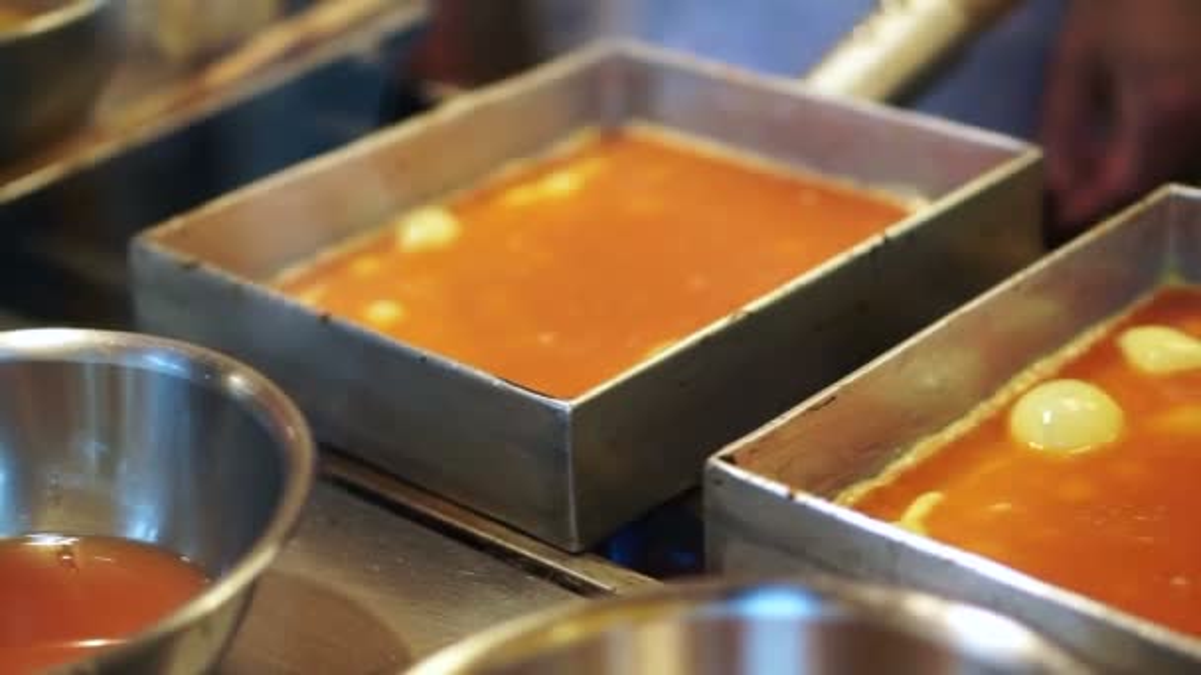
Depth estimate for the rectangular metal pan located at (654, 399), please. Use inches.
Roughly 34.0 inches
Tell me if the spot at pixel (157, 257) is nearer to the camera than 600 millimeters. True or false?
False
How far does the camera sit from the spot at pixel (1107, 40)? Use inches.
Roughly 43.1 inches
